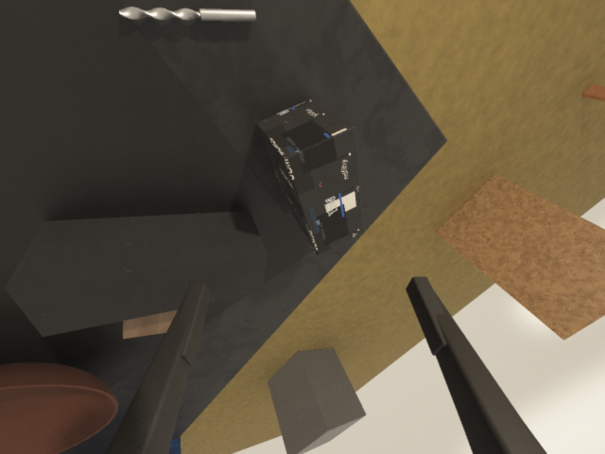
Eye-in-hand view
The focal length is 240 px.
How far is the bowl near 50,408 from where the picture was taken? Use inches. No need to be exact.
10 in, roughly.
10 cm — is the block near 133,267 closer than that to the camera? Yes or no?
No.
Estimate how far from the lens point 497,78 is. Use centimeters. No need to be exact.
About 114 cm from the camera.
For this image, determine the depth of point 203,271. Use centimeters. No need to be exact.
Depth: 16 cm.
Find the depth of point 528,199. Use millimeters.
Roughly 1497 mm.
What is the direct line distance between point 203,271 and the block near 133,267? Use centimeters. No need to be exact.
Roughly 4 cm.
